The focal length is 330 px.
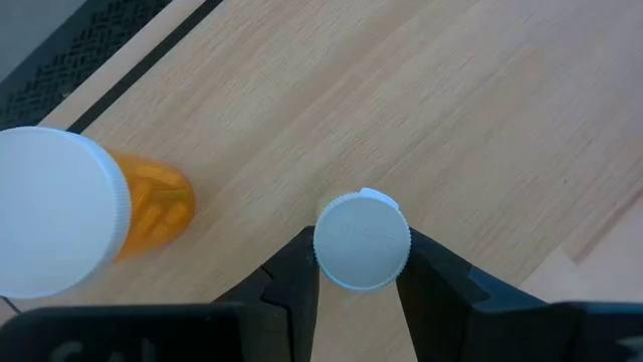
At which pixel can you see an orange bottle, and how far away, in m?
[152, 205], 0.121 m

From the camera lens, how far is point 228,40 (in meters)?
0.153

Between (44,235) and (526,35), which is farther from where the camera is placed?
(526,35)

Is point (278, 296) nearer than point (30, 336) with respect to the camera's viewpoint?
No

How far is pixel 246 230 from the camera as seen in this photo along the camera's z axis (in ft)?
0.499

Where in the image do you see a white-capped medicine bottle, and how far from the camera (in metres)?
(362, 241), 0.089 metres

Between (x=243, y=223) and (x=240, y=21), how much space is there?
9.5 cm

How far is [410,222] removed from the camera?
0.154 meters

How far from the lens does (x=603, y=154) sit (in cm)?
15.8

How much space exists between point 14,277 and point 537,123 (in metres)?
0.205

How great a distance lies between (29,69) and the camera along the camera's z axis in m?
0.457

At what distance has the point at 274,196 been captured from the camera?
153 millimetres

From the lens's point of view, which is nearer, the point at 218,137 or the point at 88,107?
the point at 218,137

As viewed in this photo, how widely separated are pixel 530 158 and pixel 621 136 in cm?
4.8

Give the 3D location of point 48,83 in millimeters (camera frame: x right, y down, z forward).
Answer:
(-393, -143, 458)

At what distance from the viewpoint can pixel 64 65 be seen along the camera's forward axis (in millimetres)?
459

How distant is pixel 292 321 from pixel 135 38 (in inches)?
7.82

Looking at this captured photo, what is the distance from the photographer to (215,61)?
0.152m

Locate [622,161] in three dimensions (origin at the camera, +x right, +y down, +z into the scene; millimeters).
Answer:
(147, -11, 158)
